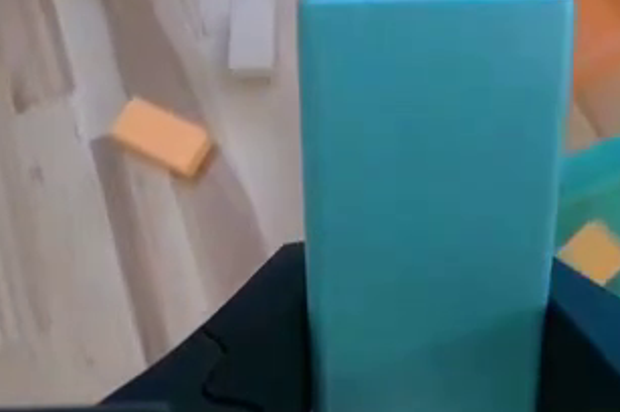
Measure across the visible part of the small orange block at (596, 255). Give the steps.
Physical size ≈ 2.9 cm
Opposite edges: (575, 234), (614, 273)
Size in pixels = sqrt((614 - 575)^2 + (273 - 234)^2) = 55 px
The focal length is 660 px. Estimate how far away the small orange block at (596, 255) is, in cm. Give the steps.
Distance = focal length * physical size / size in pixels = 660 * 2.9 / 55 = 34.8 cm
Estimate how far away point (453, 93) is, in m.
0.072
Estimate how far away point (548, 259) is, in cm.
7.9
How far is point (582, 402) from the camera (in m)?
0.072
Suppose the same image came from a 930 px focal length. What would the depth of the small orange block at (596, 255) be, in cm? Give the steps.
Distance = focal length * physical size / size in pixels = 930 * 2.9 / 55 = 49.0 cm
